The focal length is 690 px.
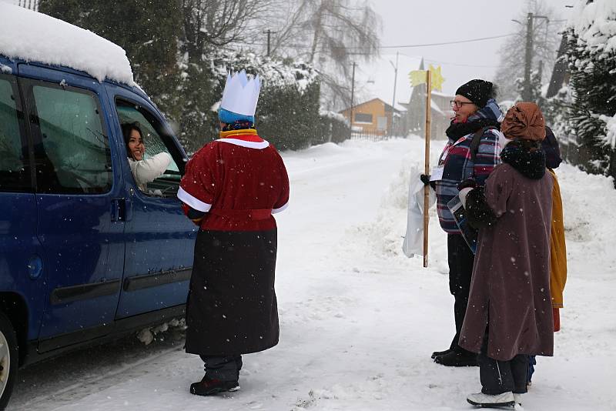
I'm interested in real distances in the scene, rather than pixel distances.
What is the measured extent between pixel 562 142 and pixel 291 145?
10.9 m

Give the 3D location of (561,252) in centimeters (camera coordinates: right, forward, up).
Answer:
(152, 414, -28)

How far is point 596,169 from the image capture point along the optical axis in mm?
14086

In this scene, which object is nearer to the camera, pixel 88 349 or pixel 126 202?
pixel 126 202

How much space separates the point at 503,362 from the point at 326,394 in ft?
3.46

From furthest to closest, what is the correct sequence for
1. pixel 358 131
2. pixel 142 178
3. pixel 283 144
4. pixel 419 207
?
pixel 358 131
pixel 283 144
pixel 419 207
pixel 142 178

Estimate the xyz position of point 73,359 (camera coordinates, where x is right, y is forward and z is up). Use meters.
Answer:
(-1.62, 4.77, -1.07)

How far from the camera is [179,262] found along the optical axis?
4.74m

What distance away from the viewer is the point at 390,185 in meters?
13.2

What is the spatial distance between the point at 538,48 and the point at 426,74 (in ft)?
234

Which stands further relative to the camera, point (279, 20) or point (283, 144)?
point (279, 20)

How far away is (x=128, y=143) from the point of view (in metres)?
4.68

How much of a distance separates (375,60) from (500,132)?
38674 mm

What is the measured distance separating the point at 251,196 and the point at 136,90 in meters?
1.26

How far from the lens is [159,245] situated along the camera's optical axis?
4504 mm

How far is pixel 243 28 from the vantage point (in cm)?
2544

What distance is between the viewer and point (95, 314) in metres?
3.98

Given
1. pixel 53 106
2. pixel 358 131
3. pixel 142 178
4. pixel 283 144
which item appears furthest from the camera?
pixel 358 131

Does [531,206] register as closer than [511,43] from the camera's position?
Yes

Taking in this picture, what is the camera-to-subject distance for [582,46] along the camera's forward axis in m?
11.4

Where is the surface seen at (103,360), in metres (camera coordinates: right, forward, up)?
(-1.42, 4.80, -1.08)

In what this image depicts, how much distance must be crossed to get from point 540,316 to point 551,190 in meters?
0.74

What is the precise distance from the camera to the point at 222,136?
412 cm
